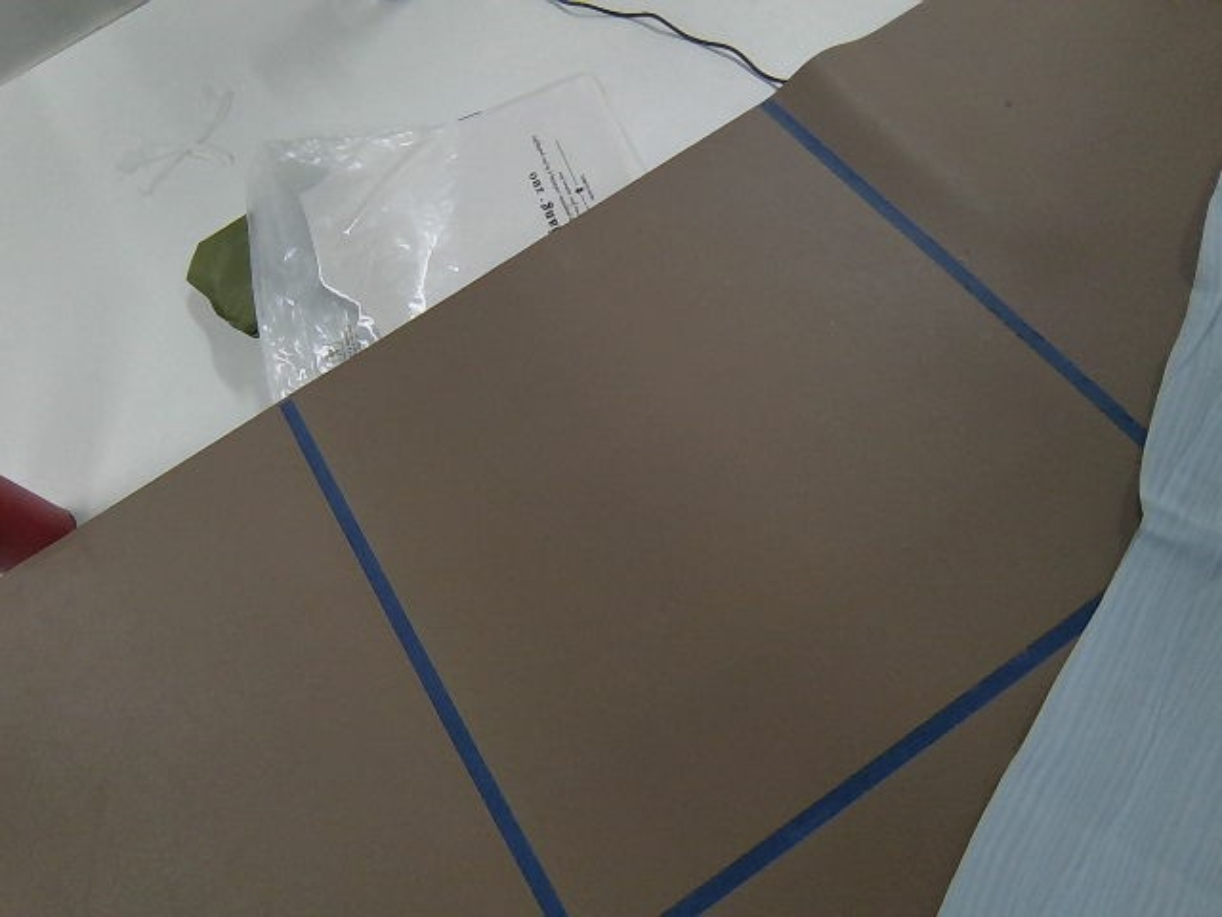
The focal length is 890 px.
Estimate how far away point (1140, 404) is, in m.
0.499
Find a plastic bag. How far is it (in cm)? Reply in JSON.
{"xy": [371, 228], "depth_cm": 77.4}
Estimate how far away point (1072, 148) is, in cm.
58.1
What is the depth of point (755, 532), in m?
0.504
